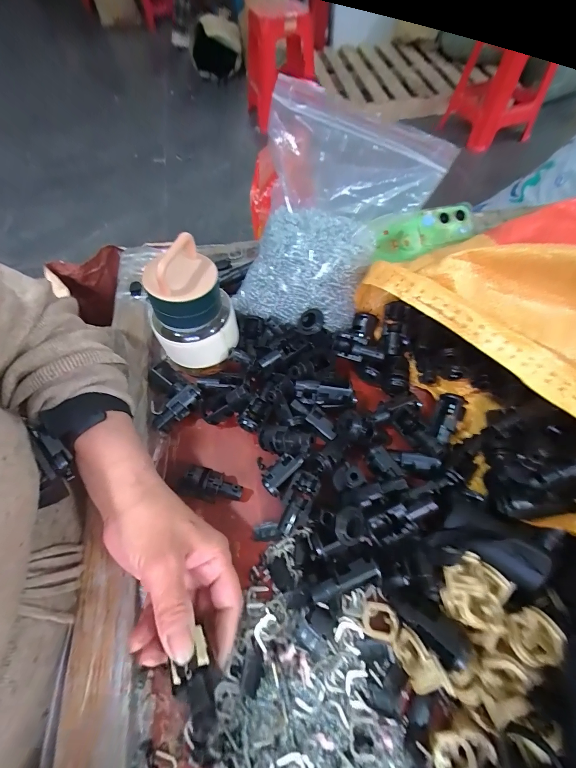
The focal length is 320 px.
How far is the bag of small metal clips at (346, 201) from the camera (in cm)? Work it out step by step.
Edge pixels: (336, 95), (291, 323)
Actual size ~ 22.3 cm
Size in the image = sqrt((336 - 291)**2 + (323 - 95)**2) = 232 px
Depth = focal length * actual size / size in the image = 320 * 22.3 / 232 = 30.8 cm
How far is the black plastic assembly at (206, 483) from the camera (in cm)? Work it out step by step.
Edge pixels: (179, 478), (243, 493)
Actual size ~ 5.8 cm
Size in the image = sqrt((243 - 179)**2 + (493 - 478)**2) = 66 px
Depth = focal length * actual size / size in the image = 320 * 5.8 / 66 = 28.1 cm
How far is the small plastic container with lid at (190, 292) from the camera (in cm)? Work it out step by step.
Edge pixels: (164, 252), (214, 367)
Actual size ~ 11.5 cm
Size in the image = sqrt((214 - 164)**2 + (367 - 252)**2) = 125 px
Depth = focal length * actual size / size in the image = 320 * 11.5 / 125 = 29.4 cm
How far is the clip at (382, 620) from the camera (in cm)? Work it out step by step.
Edge pixels: (361, 616), (399, 628)
Actual size ~ 3.0 cm
Size in the image = sqrt((399 - 361)**2 + (628 - 616)**2) = 40 px
Depth = focal length * actual size / size in the image = 320 * 3.0 / 40 = 24.0 cm
